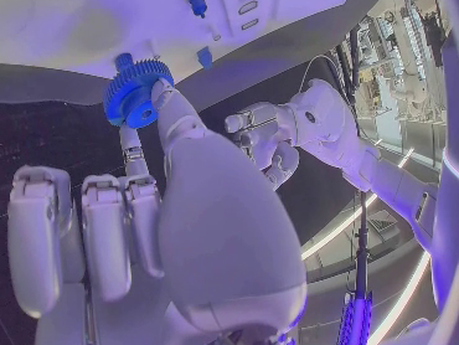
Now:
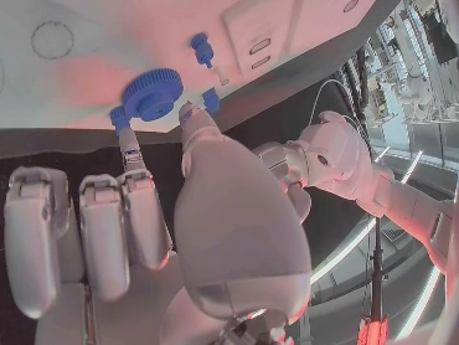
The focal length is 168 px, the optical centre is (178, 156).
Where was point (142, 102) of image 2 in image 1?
moved
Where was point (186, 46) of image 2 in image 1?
[184, 1]
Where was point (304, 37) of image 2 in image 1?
[290, 5]
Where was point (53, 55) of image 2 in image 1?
out of view
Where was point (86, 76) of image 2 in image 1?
[100, 18]
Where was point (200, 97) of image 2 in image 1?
[195, 54]
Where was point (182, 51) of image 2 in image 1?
[181, 5]
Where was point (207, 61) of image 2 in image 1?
[202, 13]
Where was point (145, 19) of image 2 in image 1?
out of view
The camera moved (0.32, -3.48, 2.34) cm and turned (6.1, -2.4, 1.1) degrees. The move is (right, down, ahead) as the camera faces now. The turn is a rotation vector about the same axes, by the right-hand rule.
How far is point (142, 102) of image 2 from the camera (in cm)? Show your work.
Match in image 1: it moved, so can't triangulate
Depth ≈ 14.9 cm
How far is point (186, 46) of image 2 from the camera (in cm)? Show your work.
Match in image 1: (184, 1)
Lens distortion: too large to triangulate
Depth ≈ 12.5 cm
